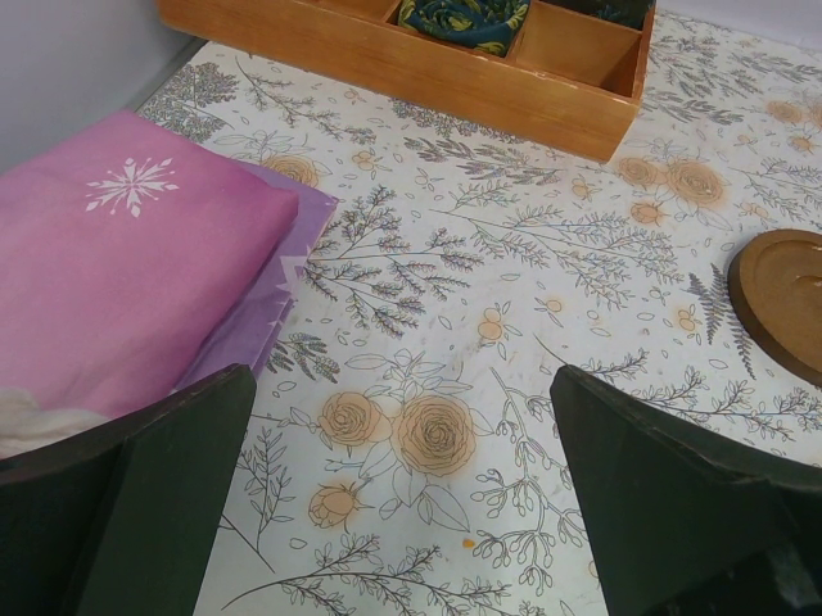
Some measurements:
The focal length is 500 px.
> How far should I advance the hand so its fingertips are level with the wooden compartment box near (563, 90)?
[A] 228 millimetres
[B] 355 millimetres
[A] 228 millimetres
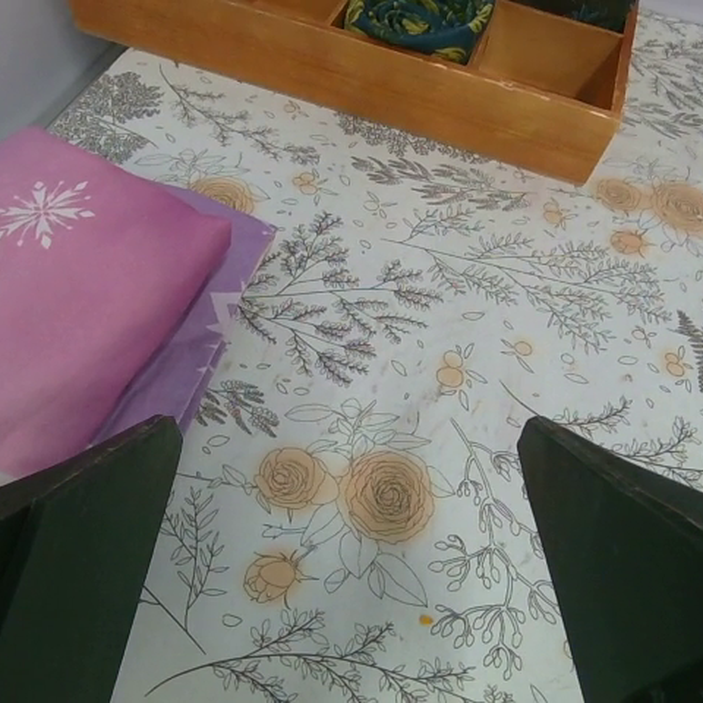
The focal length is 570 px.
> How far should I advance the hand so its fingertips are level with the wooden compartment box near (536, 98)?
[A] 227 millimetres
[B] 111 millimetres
[A] 227 millimetres
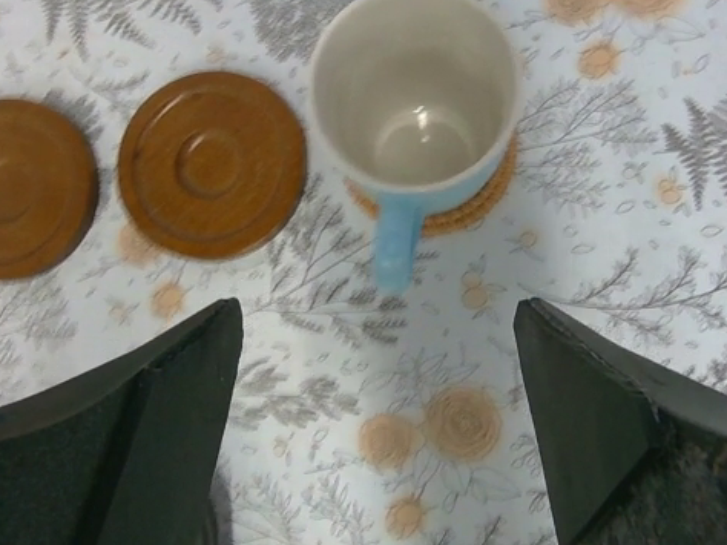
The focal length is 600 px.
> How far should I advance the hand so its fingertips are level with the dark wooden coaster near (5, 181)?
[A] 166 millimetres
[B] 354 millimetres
[A] 166 millimetres
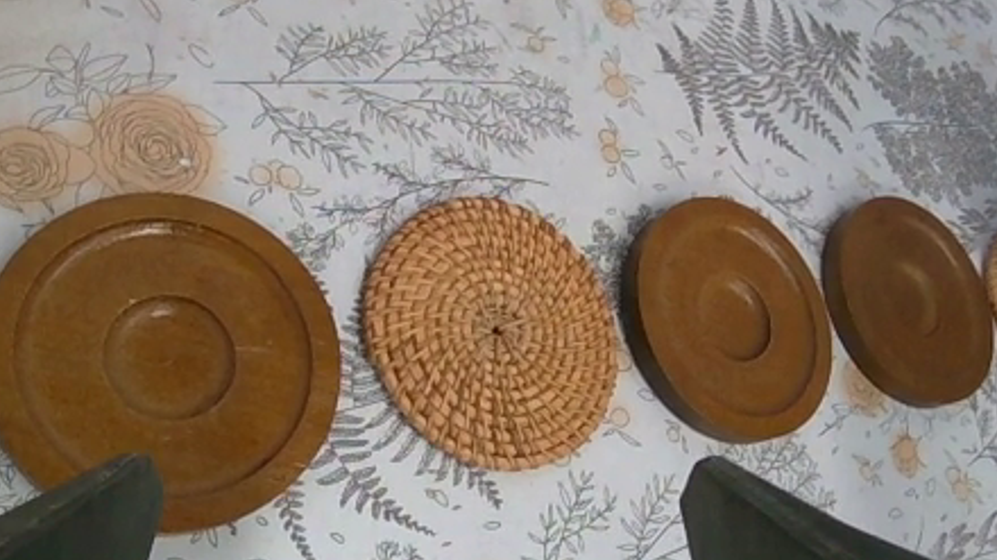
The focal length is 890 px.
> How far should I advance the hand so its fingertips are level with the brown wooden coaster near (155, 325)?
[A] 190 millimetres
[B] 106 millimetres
[B] 106 millimetres
